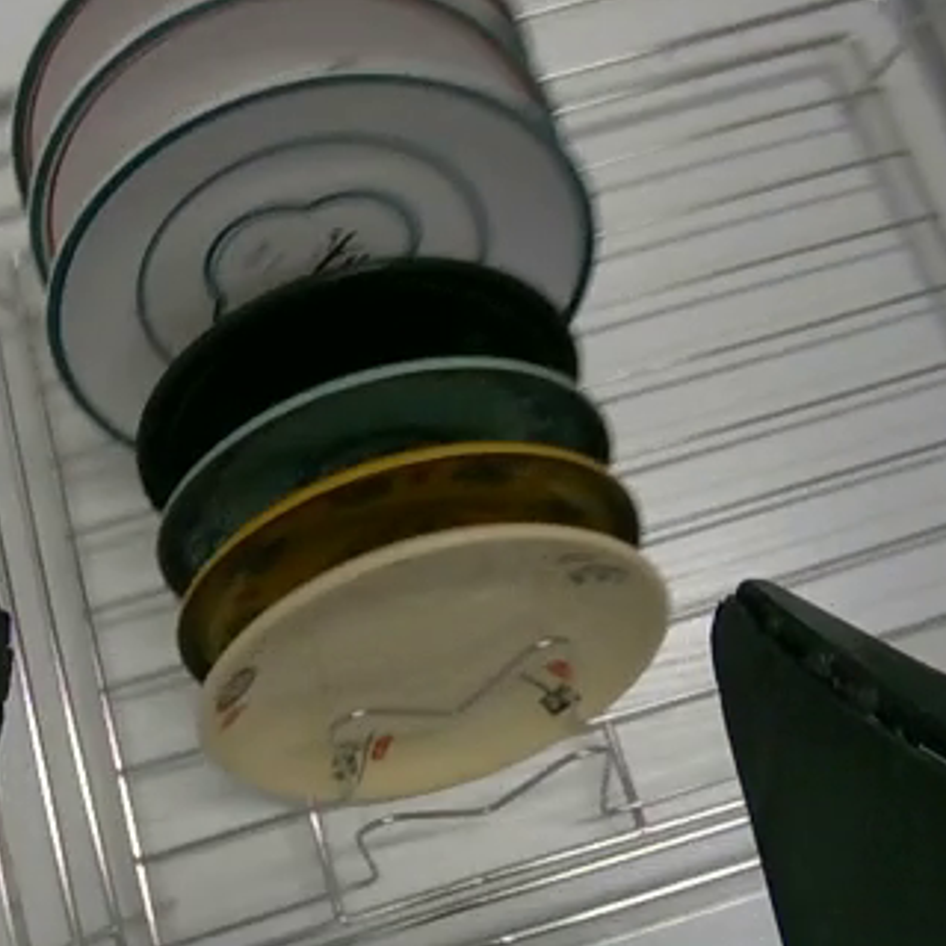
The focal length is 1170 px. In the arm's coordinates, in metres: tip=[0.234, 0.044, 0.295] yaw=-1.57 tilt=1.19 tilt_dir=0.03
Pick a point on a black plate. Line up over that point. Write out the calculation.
Black plate: at (314, 329)
Spot straight below the gripper: (427, 754)
Gap right in the image ≈ -0.026 m
Gap up in the image ≈ 0.110 m
Image right, in the arm's axes = (cos(yaw), sin(yaw)) = (cos(-1.57), sin(-1.57)) = (0.001, -1.000)
Image up, in the arm's axes = (-sin(yaw), cos(yaw)) = (1.000, 0.001)
Move = gap right × image right + gap up × image up = -0.026 × (0.001, -1.000) + 0.110 × (1.000, 0.001) = (0.110, 0.026) m
New position = tip + move = (0.234, 0.044) + (0.110, 0.026) = (0.344, 0.070) m
Length of the move = √(0.110² + 0.026²) = 0.113 m
Already lined up (within 0.02 m)? 0.113 ≥ 0.02, so no
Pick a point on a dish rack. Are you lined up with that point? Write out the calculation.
Dish rack: at (873, 385)
Spot straight below the gripper: (427, 754)
Gap right in the image ≈ 0.179 m
Gap up in the image ≈ 0.140 m
Image right, in the arm's axes = (cos(yaw), sin(yaw)) = (cos(-1.57), sin(-1.57)) = (0.001, -1.000)
Image up, in the arm's axes = (-sin(yaw), cos(yaw)) = (1.000, 0.001)
Move = gap right × image right + gap up × image up = 0.179 × (0.001, -1.000) + 0.140 × (1.000, 0.001) = (0.140, -0.179) m
New position = tip + move = (0.234, 0.044) + (0.140, -0.179) = (0.374, -0.135) m
Length of the move = √(0.140² + (-0.179)²) = 0.227 m
Lined up (within 0.02 m)? 0.227 ≥ 0.02, so no
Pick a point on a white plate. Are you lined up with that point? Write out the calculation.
White plate: at (480, 640)
Spot straight below the gripper: (427, 754)
Gap right in the image ≈ 0.018 m
Gap up in the image ≈ 0.028 m
Image right, in the arm's axes = (cos(yaw), sin(yaw)) = (cos(-1.57), sin(-1.57)) = (0.001, -1.000)
Image up, in the arm's axes = (-sin(yaw), cos(yaw)) = (1.000, 0.001)
Move = gap right × image right + gap up × image up = 0.018 × (0.001, -1.000) + 0.028 × (1.000, 0.001) = (0.028, -0.018) m
New position = tip + move = (0.234, 0.044) + (0.028, -0.018) = (0.262, 0.026) m
Length of the move = √(0.028² + (-0.018)²) = 0.033 m
Lined up (within 0.02 m)? 0.033 ≥ 0.02, so no
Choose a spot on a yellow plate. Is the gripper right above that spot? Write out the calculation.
Yellow plate: at (379, 504)
Spot straight below the gripper: (427, 754)
Gap right in the image ≈ -0.008 m
Gap up in the image ≈ 0.057 m
Image right, in the arm's axes = (cos(yaw), sin(yaw)) = (cos(-1.57), sin(-1.57)) = (0.001, -1.000)
Image up, in the arm's axes = (-sin(yaw), cos(yaw)) = (1.000, 0.001)
Move = gap right × image right + gap up × image up = -0.008 × (0.001, -1.000) + 0.057 × (1.000, 0.001) = (0.057, 0.008) m
New position = tip + move = (0.234, 0.044) + (0.057, 0.008) = (0.291, 0.052) m
Length of the move = √(0.057² + 0.008²) = 0.058 m
Lined up (within 0.02 m)? 0.058 ≥ 0.02, so no
